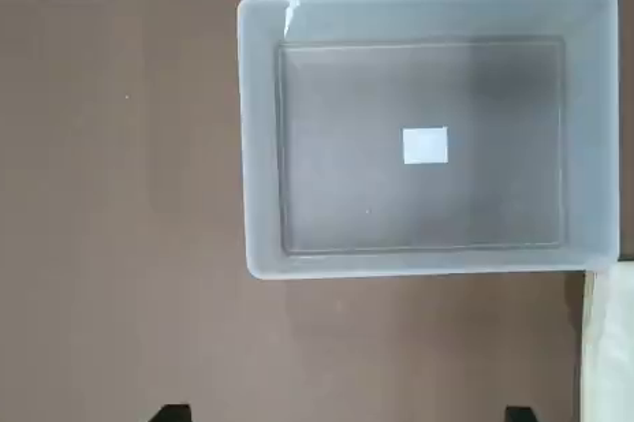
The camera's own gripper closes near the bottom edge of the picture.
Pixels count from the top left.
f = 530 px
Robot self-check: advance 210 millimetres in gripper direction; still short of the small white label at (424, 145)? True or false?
true
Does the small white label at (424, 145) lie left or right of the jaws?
I'm going with right.
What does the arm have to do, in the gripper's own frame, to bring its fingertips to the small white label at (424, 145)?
It's 48 millimetres to the right, 100 millimetres up and 415 millimetres forward in the gripper's frame.
